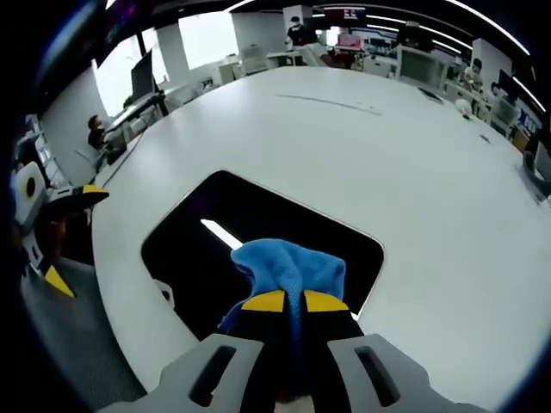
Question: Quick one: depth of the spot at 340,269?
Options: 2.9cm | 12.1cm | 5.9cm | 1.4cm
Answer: 12.1cm

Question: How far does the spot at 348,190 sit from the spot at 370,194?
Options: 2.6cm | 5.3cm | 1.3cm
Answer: 2.6cm

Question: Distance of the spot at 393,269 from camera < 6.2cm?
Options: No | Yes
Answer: No

